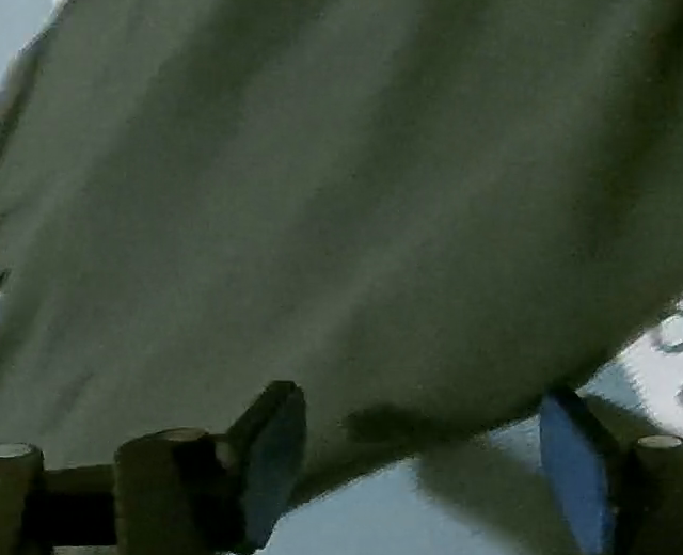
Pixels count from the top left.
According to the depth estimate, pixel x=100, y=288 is 28 cm from the camera.
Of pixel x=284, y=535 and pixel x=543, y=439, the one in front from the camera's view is pixel x=543, y=439.
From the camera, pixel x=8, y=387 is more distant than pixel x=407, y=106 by 13 cm.
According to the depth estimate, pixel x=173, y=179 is 26 cm from the camera.
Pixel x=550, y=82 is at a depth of 17 cm.
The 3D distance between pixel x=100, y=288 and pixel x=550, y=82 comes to 18 cm.
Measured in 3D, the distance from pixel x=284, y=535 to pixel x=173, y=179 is 13 cm.
